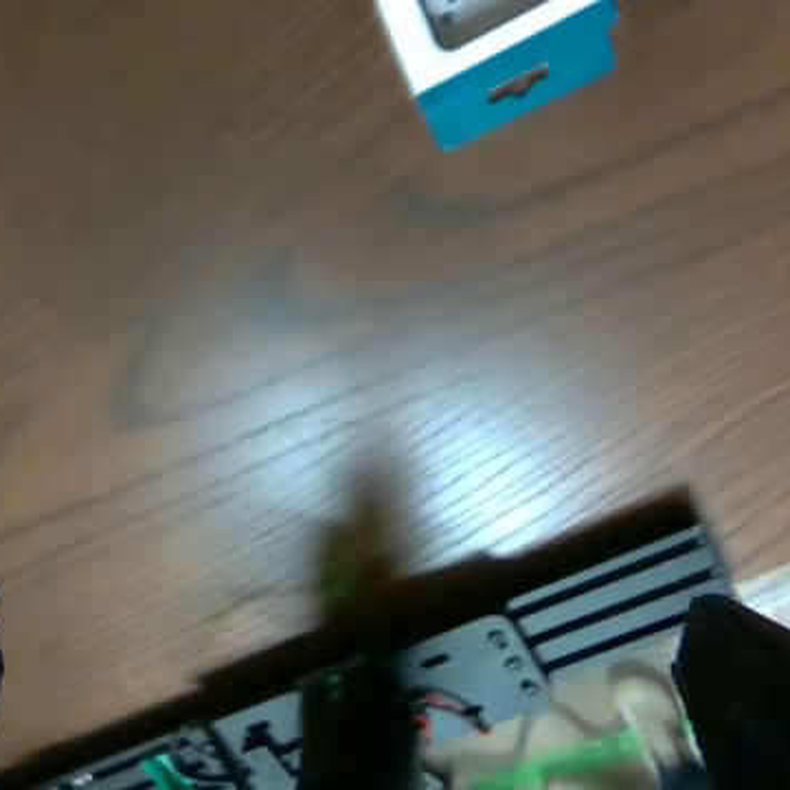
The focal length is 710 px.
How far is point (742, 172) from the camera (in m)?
0.286
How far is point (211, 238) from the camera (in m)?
0.318
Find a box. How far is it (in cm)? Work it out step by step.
Location: (497, 55)
Opposite edges: (404, 74), (600, 74)
Span in pixels = 600 - 404 = 196 px
True span ≈ 7.8 cm
Depth = focal length · true span / span in pixels = 710 · 7.8 / 196 = 28.3 cm
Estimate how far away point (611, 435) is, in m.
0.337
